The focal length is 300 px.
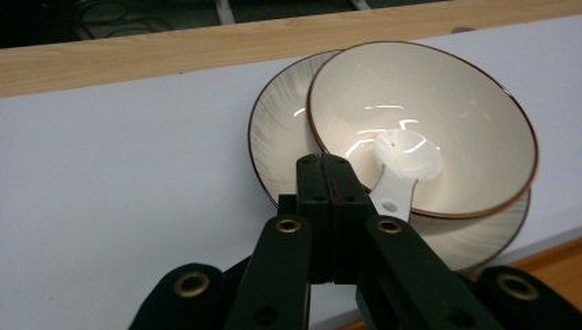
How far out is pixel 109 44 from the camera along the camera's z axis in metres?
0.301

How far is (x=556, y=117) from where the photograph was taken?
264 millimetres

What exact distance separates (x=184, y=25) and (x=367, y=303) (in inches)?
57.91

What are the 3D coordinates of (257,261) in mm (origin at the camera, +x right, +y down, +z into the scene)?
(-7, 20, 60)

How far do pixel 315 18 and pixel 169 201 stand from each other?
0.945 feet

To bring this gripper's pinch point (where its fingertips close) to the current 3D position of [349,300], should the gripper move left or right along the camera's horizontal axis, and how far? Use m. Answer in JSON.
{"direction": "right", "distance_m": 0.023}

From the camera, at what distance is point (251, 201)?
0.195 metres

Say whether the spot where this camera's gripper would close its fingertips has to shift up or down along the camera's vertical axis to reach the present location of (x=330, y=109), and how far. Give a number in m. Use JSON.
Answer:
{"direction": "up", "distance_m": 0.041}

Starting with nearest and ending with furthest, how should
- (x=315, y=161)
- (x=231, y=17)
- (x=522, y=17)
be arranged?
(x=315, y=161), (x=522, y=17), (x=231, y=17)

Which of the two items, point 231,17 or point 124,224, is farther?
point 231,17

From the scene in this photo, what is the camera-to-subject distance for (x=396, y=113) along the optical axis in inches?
7.73

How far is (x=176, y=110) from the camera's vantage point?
0.764ft

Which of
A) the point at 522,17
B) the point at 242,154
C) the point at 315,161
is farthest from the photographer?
the point at 522,17

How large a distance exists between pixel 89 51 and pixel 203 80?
0.449 feet

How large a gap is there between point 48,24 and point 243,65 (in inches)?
55.50

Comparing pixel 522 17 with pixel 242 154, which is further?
pixel 522 17

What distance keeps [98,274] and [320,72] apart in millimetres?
164

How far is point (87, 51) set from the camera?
0.293 m

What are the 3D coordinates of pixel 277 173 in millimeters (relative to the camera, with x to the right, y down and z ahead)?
(-8, 5, 190)

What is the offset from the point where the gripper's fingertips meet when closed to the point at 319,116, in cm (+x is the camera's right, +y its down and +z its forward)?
(0.6, -3.6, 5.8)

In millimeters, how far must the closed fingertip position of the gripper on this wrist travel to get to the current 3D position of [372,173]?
95

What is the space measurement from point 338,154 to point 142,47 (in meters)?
0.240

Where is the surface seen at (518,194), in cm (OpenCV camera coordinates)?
(9.8, 1.3, 12.8)

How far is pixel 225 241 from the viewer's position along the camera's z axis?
179 millimetres

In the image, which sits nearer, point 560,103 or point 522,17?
point 560,103

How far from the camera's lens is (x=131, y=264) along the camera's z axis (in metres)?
0.168

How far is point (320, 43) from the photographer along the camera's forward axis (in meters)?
0.336
